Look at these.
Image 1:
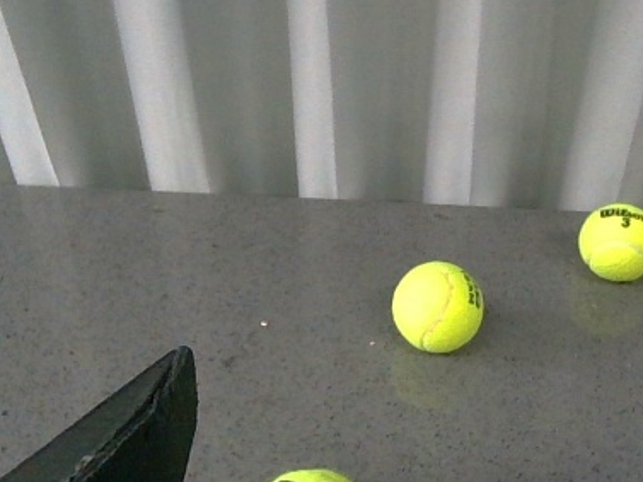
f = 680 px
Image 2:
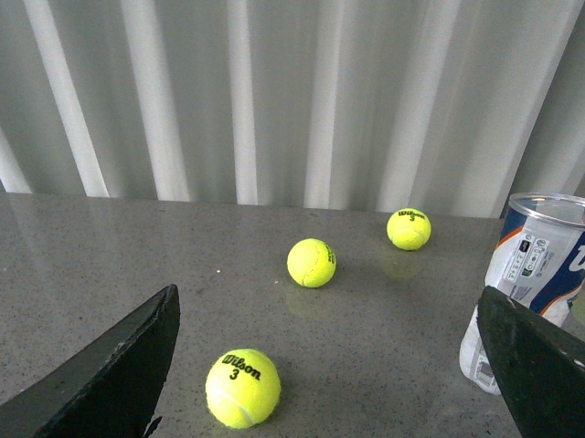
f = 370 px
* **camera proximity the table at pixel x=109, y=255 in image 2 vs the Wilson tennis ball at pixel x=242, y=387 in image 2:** the Wilson tennis ball
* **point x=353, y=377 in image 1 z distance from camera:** 48.6 cm
